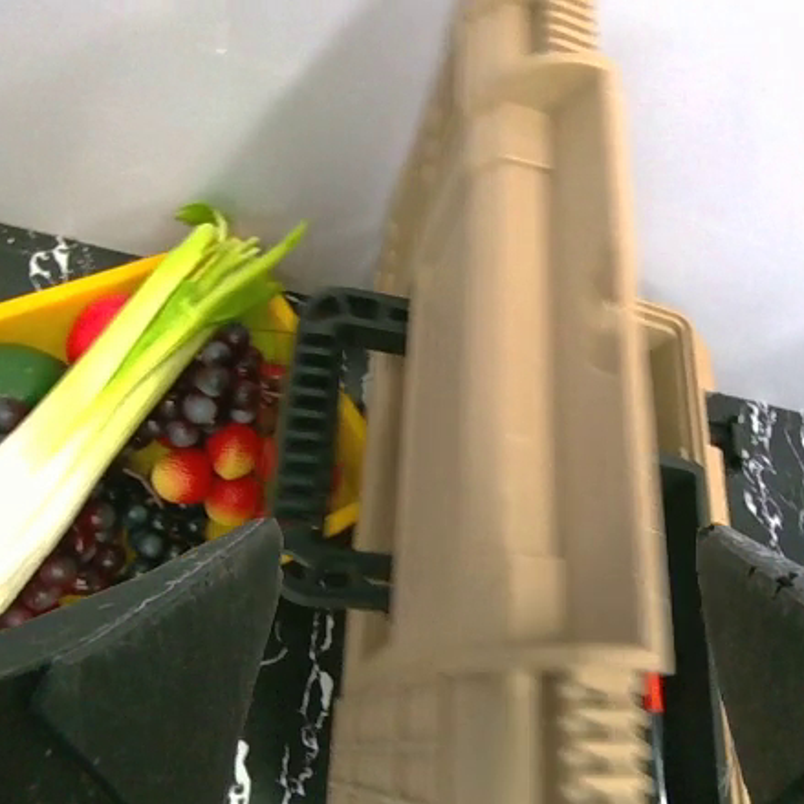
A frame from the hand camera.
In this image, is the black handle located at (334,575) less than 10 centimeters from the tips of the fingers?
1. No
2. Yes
1
